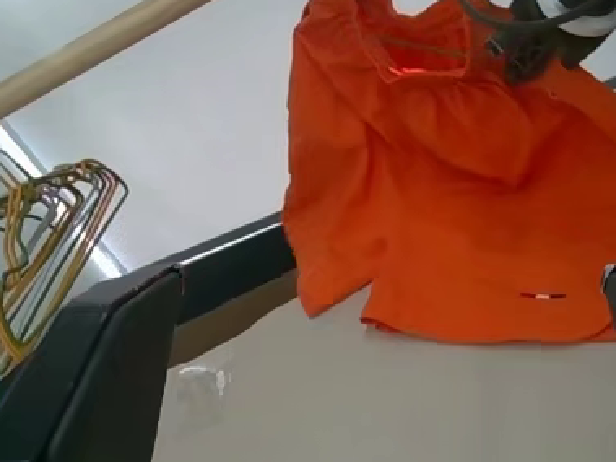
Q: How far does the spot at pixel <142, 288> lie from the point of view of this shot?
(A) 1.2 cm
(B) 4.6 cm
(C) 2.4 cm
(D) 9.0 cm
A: D
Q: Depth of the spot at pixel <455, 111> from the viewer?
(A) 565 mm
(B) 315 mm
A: A
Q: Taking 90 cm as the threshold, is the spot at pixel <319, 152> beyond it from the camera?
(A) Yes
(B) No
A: B
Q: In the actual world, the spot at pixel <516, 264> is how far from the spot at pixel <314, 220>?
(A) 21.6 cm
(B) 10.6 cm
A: A
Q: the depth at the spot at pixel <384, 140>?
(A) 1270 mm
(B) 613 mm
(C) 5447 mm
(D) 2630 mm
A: B
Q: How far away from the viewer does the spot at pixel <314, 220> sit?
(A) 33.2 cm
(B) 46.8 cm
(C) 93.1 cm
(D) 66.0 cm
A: D
